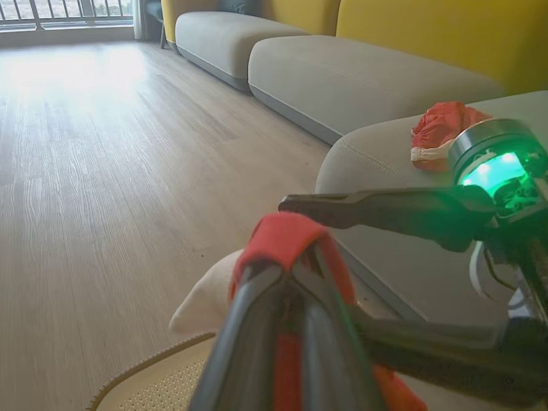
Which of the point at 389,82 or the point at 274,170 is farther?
the point at 274,170

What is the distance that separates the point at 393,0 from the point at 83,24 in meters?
3.087

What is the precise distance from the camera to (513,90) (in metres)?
1.236

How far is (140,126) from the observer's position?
1.555 meters

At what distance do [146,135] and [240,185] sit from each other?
597 mm

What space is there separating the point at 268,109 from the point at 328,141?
51.4 cm

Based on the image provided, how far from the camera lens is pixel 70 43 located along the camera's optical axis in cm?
304.1

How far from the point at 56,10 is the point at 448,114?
12.973ft

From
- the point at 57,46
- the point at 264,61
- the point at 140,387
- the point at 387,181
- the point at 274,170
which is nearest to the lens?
the point at 140,387

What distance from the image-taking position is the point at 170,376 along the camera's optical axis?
0.525 m

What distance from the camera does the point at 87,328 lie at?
0.709 meters

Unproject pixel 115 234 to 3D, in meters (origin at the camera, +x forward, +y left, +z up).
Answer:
(0.946, 0.441, -0.078)

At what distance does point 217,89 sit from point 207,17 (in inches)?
24.58

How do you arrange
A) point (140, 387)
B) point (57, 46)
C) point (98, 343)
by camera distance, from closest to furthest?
point (140, 387), point (98, 343), point (57, 46)

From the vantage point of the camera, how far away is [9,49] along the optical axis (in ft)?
9.095

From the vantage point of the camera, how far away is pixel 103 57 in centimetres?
262.3

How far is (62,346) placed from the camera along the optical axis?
679 millimetres

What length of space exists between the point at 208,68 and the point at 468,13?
1596 millimetres

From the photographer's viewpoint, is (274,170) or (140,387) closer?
(140,387)

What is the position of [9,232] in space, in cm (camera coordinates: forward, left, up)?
(94.5, 73.6, -7.3)

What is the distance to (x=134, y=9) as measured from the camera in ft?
10.602

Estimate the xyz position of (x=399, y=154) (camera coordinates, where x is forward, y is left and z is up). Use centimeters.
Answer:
(62.0, -24.5, 10.1)

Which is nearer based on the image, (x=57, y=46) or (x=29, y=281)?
(x=29, y=281)
